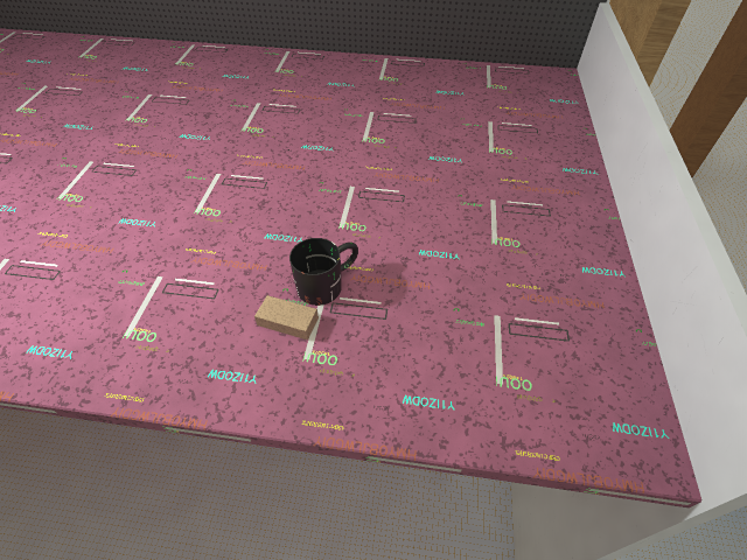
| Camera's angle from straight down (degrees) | 39° |
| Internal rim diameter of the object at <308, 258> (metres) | 0.07 m |
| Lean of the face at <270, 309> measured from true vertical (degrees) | 90° |
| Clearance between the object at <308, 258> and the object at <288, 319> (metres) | 0.02 m |
